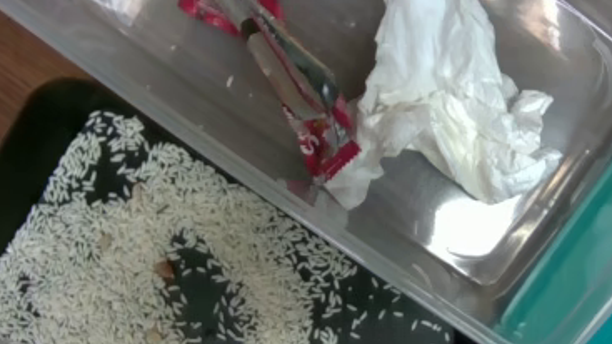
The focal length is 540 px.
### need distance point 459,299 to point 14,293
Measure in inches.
around 10 inches

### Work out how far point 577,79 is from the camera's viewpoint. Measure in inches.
around 11 inches

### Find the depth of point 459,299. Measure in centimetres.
around 28 centimetres

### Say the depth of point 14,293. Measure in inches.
around 13 inches

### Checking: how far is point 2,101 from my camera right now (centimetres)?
around 34 centimetres

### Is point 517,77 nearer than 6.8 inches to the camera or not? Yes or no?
no

